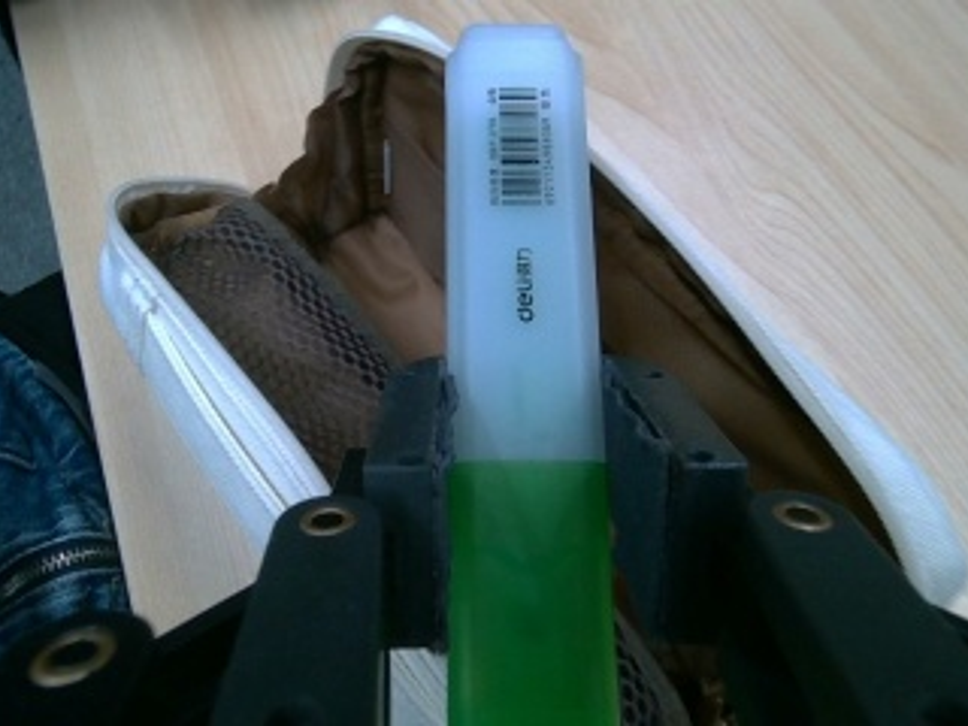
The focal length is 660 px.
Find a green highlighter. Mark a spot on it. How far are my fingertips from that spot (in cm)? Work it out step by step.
Where the fingertips would meet: pixel (519, 401), depth ≈ 11.2 cm
Green highlighter: pixel (527, 612), depth ≈ 7.6 cm
Ahead = object depth - fingertip depth = 7.6 - 11.2 = -3.6 cm
Right of the fingertips ≈ -0.2 cm
Down from the fingertips ≈ 2.3 cm
Straight-line distance = √(ahead² + right² + down²) = √((-3.6)² + (-0.2)² + 2.3²) = 4.3 cm
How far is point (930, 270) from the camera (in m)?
0.25
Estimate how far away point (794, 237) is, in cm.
25.9
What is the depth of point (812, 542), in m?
0.06
